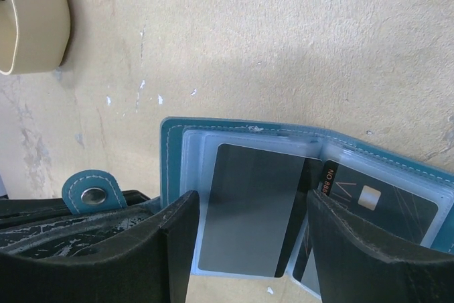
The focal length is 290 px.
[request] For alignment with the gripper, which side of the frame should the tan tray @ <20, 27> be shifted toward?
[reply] right
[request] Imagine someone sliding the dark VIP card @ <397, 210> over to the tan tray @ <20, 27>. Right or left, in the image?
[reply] left
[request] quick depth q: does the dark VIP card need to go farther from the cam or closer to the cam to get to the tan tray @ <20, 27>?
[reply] farther
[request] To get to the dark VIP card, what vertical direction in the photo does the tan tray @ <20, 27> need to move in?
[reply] down
